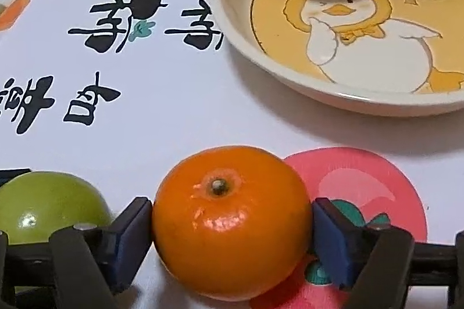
Reading this image like a line of English text, which would you reach first, the apple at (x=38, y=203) or the orange at (x=232, y=211)?
[A] the orange
[B] the apple

[B]

If I put my fingers on the right side of the orange at (x=232, y=211), from the camera's view, are they between the orange at (x=232, y=211) and the apple?
[A] yes
[B] no

[B]

